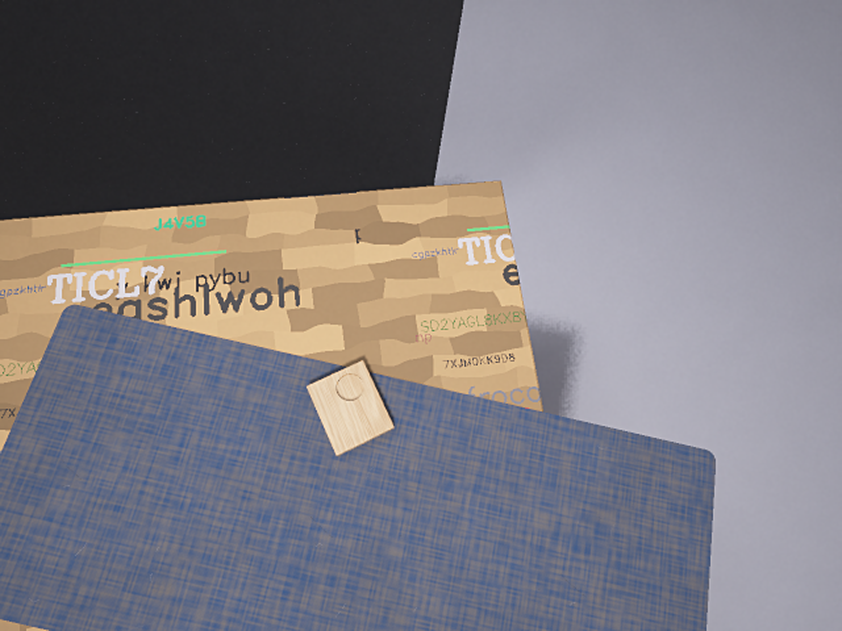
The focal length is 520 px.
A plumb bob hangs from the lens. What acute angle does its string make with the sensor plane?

74°

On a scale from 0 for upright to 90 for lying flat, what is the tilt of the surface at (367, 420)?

90°

